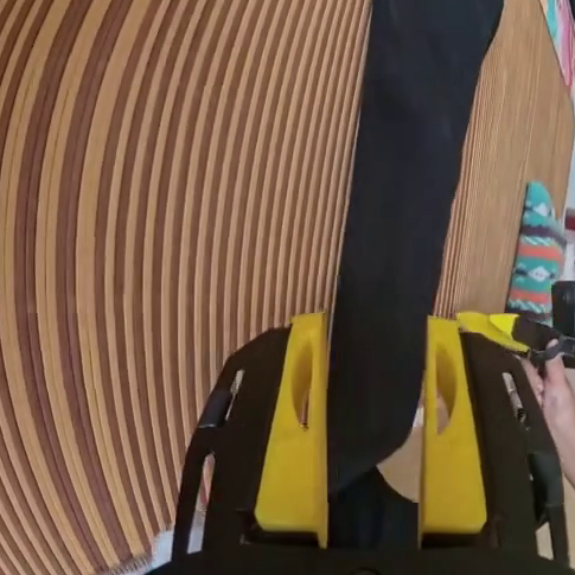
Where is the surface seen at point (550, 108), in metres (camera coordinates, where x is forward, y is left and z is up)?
(0.572, -0.589, 0.461)

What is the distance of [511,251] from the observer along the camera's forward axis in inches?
21.67

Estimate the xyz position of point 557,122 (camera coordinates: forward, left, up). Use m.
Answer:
(0.645, -0.687, 0.481)

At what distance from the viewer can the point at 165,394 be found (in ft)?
0.578

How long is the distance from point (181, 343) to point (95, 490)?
0.318 ft

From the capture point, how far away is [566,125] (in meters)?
0.711

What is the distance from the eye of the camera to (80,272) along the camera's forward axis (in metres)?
0.140

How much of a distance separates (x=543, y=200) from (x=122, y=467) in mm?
765

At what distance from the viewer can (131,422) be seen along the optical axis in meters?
0.164

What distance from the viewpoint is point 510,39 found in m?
0.353

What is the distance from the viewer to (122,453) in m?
0.161

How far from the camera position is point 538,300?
54.9 cm

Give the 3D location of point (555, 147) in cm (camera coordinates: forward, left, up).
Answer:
(65.8, -68.0, 40.6)

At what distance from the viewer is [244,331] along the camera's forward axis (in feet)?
0.665

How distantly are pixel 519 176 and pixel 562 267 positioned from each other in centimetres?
30.7
